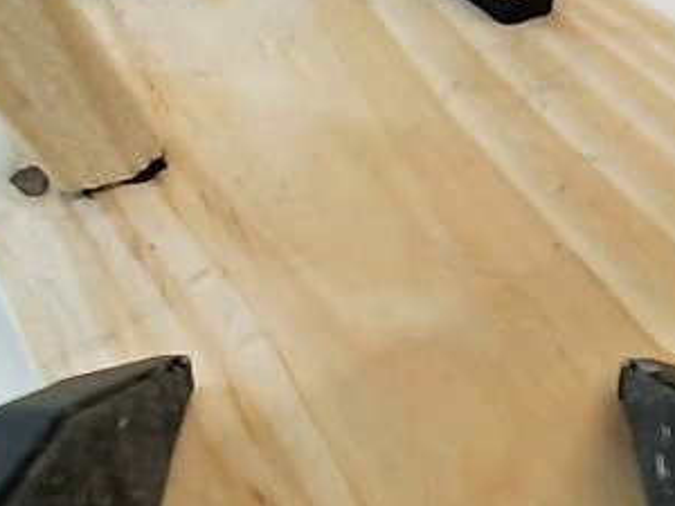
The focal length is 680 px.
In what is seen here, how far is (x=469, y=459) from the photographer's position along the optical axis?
0.093m

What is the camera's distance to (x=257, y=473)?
0.094m

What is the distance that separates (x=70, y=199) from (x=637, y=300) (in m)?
0.100

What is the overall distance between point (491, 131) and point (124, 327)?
78mm

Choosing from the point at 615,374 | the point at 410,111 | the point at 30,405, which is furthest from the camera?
the point at 410,111

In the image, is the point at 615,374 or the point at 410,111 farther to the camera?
the point at 410,111

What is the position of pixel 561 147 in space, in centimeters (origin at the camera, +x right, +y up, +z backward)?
(4.4, 2.0, -13.2)

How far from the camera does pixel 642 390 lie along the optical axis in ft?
0.285

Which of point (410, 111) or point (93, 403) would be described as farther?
point (410, 111)

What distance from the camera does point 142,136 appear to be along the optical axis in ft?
0.412

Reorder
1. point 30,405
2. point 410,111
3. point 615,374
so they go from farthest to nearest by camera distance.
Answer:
point 410,111
point 615,374
point 30,405

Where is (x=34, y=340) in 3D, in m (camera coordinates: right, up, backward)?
(-0.047, -0.014, -0.110)

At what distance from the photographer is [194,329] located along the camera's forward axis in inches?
4.30

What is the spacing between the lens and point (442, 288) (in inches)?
4.38

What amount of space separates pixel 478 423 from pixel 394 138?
0.062 m

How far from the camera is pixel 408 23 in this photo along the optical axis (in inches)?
6.56

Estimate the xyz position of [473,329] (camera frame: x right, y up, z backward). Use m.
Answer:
(0.022, -0.012, -0.106)

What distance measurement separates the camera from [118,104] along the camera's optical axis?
12.0cm

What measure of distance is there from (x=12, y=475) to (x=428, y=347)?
0.199ft

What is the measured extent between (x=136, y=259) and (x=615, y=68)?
0.348 feet

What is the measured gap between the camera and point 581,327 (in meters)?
0.106

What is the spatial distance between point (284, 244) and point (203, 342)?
0.88 inches
